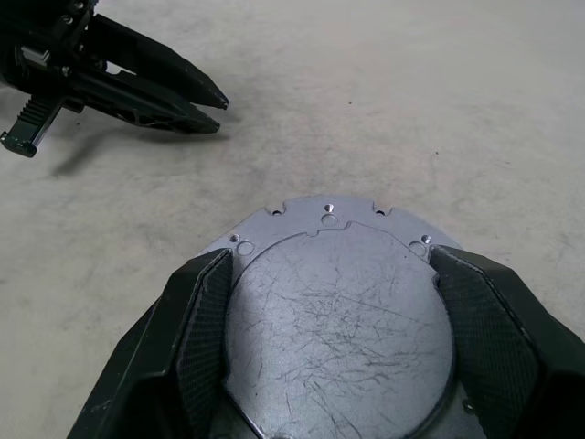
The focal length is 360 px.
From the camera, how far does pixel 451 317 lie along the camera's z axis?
9.0 cm

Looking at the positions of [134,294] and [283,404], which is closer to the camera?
[283,404]

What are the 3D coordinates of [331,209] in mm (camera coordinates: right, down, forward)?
(13, -3, 114)

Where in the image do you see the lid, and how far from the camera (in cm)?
[338,316], 9.1 cm

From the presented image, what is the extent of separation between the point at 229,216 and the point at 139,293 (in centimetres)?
4.9

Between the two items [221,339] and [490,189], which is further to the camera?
[490,189]

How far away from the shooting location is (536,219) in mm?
153

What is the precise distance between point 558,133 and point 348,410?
0.646 ft

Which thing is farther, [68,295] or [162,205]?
[162,205]

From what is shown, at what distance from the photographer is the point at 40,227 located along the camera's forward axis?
0.158m

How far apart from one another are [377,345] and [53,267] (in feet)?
0.425

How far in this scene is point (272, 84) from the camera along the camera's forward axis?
0.232 m

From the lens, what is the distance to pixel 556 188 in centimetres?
16.5

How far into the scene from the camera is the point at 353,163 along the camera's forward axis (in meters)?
0.180

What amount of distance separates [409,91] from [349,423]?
7.93 inches

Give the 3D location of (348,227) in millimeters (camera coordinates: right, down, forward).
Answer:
(18, 3, 109)

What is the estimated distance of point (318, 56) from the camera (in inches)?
10.11

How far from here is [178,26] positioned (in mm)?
300
